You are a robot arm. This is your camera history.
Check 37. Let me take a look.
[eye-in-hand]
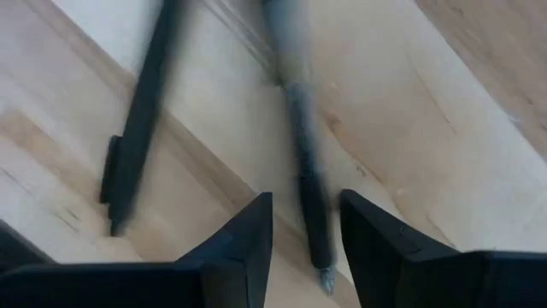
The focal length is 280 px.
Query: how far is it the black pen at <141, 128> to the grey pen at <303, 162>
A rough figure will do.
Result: 6 cm
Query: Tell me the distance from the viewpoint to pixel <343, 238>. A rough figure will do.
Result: 10 cm
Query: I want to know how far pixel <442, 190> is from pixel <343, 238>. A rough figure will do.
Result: 4 cm
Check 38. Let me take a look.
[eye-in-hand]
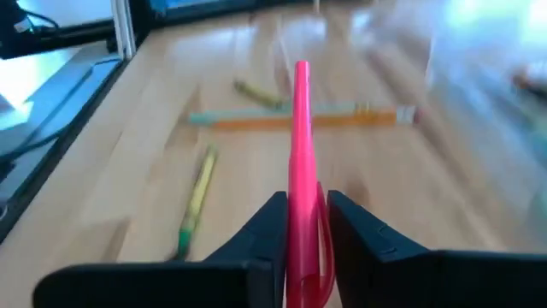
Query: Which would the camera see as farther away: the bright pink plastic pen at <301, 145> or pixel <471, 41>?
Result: pixel <471, 41>
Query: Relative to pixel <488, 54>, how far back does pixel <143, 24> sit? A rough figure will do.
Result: 20 cm
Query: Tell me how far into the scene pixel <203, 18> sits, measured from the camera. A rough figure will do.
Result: 51 cm
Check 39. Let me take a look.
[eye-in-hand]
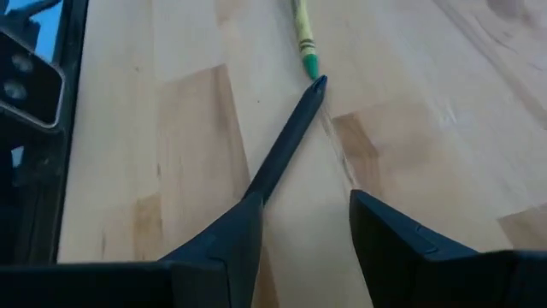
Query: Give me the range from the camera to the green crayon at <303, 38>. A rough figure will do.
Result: 15 cm
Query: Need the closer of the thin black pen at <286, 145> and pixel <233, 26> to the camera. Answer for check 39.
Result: the thin black pen at <286, 145>
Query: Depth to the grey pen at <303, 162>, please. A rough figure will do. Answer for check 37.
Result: 10 cm
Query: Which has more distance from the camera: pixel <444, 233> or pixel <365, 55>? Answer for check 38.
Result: pixel <365, 55>
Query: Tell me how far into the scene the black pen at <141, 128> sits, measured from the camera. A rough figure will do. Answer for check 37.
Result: 10 cm
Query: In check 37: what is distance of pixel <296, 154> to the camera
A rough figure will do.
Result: 10 cm
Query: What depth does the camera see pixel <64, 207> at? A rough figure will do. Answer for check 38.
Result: 22 cm
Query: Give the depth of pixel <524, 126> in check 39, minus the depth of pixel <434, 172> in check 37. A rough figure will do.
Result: 2 cm
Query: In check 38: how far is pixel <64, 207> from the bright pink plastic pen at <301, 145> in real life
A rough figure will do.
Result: 20 cm
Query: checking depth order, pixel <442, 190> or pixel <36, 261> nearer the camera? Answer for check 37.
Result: pixel <442, 190>
